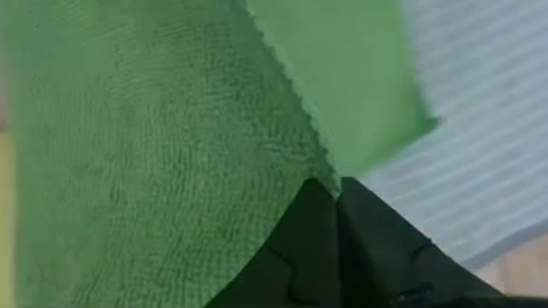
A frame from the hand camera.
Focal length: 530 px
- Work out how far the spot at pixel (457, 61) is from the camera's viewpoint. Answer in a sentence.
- Measured from the camera, the spot at pixel (457, 61) is 0.229 m away.
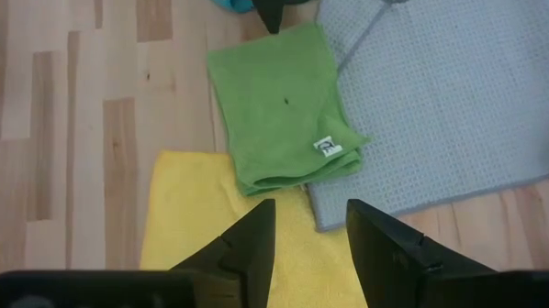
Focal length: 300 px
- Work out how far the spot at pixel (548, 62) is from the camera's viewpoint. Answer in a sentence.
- Measured from the camera, the spot at pixel (548, 62) is 0.370 m away.
